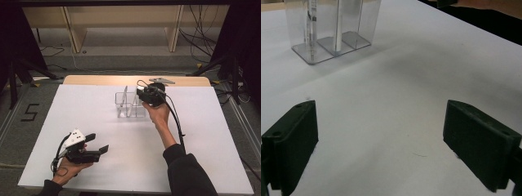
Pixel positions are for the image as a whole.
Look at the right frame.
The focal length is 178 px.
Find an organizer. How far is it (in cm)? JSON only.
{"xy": [329, 28], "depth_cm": 22.8}
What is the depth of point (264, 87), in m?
0.206
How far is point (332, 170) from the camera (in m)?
0.150
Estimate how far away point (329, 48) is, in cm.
25.1
